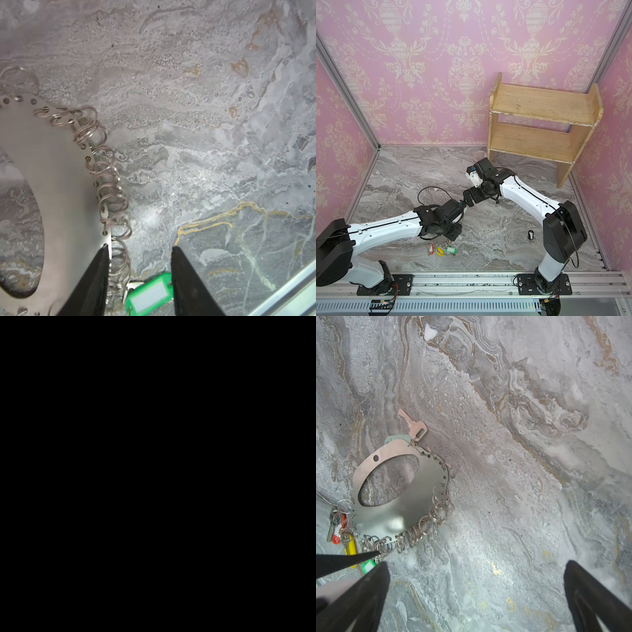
Along the direction of approach, how far does the green-tagged key @ (148, 295) lie ahead of the tips? No need to be exact. Reply in plain English. The green-tagged key @ (148, 295) is 27 millimetres ahead.
Distance and direction, both horizontal and vertical, from the gripper's aim to the green-tagged key @ (148, 295)? No need to be exact. Reply in plain English. I'd say 9 millimetres right and 86 millimetres down.
